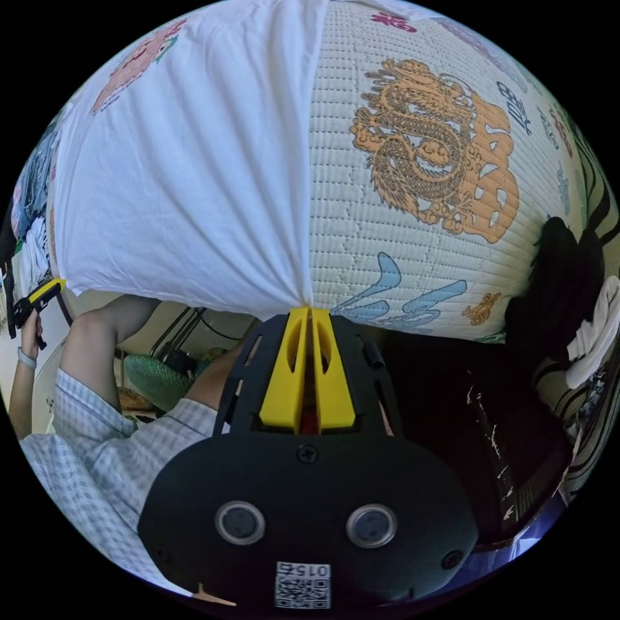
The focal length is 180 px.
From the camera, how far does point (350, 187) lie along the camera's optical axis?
98mm

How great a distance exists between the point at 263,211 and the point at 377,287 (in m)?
0.10

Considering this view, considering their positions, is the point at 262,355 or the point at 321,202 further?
the point at 321,202

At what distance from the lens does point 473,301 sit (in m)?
0.14

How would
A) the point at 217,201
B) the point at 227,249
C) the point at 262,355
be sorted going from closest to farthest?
the point at 262,355
the point at 217,201
the point at 227,249

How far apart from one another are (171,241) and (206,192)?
0.183ft

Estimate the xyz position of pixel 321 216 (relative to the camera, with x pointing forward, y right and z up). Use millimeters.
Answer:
(109, 6, 65)

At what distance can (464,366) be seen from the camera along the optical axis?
0.25 meters

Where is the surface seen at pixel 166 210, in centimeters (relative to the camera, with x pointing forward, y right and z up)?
(10.6, -11.9, 8.5)

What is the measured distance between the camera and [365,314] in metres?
0.16

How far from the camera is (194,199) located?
0.336ft

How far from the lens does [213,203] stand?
0.345 feet

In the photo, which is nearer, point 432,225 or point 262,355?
point 262,355

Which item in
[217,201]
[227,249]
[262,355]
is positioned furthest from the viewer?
[227,249]

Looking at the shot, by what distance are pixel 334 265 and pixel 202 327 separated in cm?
84.3

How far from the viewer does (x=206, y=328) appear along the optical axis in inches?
30.43

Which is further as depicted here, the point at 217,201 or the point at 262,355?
the point at 217,201

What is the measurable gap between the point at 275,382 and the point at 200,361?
964 millimetres

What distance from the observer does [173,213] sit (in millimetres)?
107

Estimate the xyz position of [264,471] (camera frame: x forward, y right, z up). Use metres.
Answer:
(0.039, -0.013, -0.044)

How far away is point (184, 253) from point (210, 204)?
50 millimetres

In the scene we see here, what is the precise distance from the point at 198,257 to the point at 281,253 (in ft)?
0.24

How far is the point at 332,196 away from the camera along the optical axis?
0.335 feet
